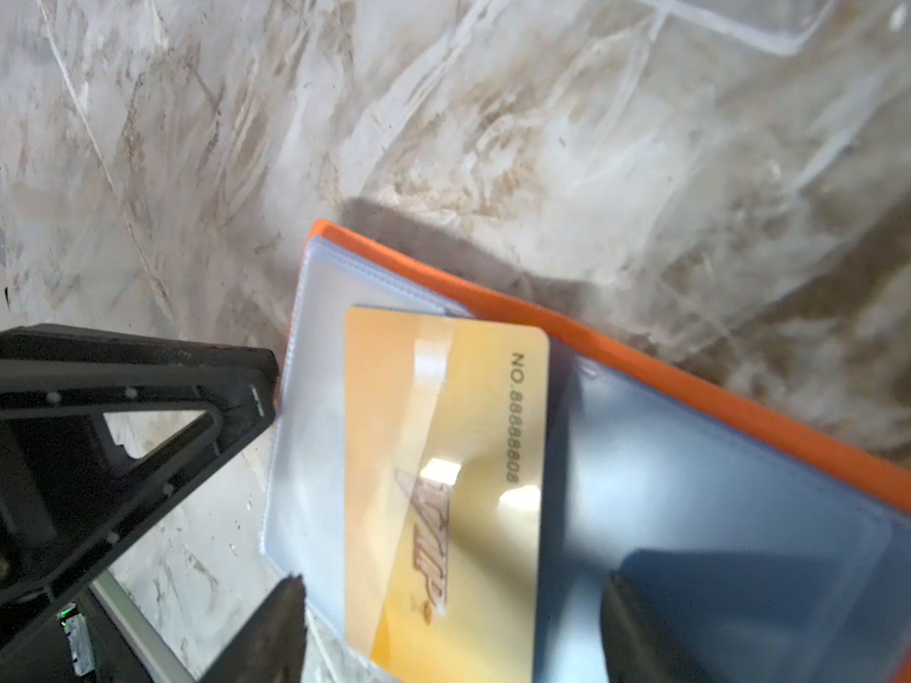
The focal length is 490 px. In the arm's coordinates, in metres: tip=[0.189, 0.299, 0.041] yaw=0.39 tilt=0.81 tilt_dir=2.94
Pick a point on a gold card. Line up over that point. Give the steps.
Gold card: pixel (446, 518)
Going straight down, the gripper lands at: (487, 577)
Offset right in the image ~ -0.010 m
Offset up in the image ~ 0.010 m
Image right, in the arm's axes = (cos(yaw), sin(yaw)) = (cos(0.39), sin(0.39)) = (0.925, 0.380)
Image up, in the arm's axes = (-sin(yaw), cos(yaw)) = (-0.380, 0.925)
Move = offset right * image right + offset up * image up = -0.010 * (0.925, 0.380) + 0.010 * (-0.380, 0.925) = (-0.013, 0.005) m
Target = tip + move = (0.189, 0.299) + (-0.013, 0.005) = (0.176, 0.304) m
Distance to move = sqrt((-0.013)**2 + 0.005**2) = 0.014 m
Lined up before moving (within 0.02 m)? 0.014 < 0.02, so yes
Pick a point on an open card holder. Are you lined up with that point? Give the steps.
Open card holder: pixel (747, 412)
Going straight down, the gripper lands at: (487, 577)
Offset right in the image ~ 0.044 m
Offset up in the image ~ 0.037 m
Image right, in the arm's axes = (cos(yaw), sin(yaw)) = (cos(0.39), sin(0.39)) = (0.925, 0.380)
Image up, in the arm's axes = (-sin(yaw), cos(yaw)) = (-0.380, 0.925)
Move = offset right * image right + offset up * image up = 0.044 * (0.925, 0.380) + 0.037 * (-0.380, 0.925) = (0.027, 0.051) m
Target = tip + move = (0.189, 0.299) + (0.027, 0.051) = (0.216, 0.350) m
Distance to move = sqrt(0.027**2 + 0.051**2) = 0.058 m
Lined up (within 0.02 m)? 0.058 >= 0.02, so no
